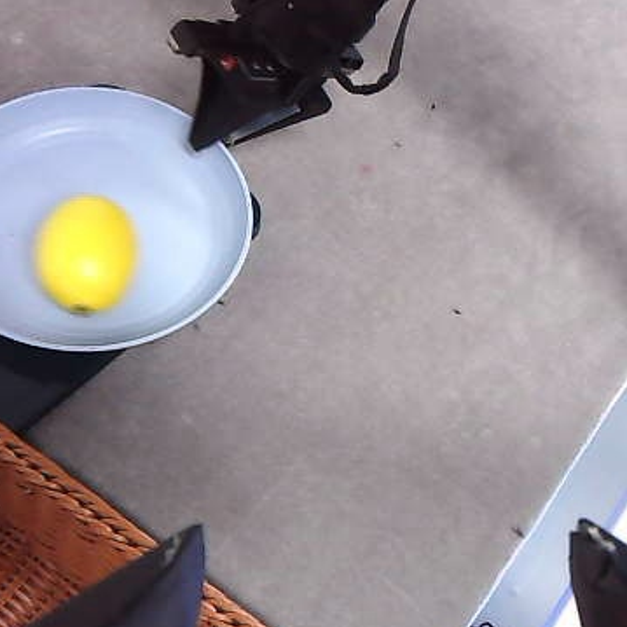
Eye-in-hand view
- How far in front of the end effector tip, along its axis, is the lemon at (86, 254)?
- It's 14.7 inches.
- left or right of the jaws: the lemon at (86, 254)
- Hmm, left.
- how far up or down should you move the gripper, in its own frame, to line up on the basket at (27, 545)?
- You'd move 6.5 inches down.
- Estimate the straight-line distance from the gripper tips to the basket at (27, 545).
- About 14.8 inches from the basket at (27, 545).
